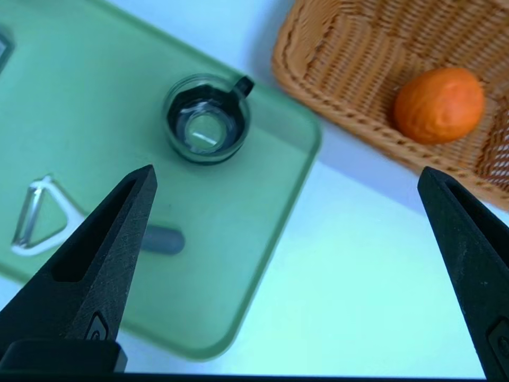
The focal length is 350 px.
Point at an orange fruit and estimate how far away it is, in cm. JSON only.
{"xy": [439, 105], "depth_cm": 30.6}
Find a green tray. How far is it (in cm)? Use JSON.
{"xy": [233, 223], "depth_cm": 33.6}
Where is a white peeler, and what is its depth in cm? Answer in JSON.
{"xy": [39, 220], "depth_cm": 30.6}
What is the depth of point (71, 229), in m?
0.300
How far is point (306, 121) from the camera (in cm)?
36.2
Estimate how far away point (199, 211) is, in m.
0.332
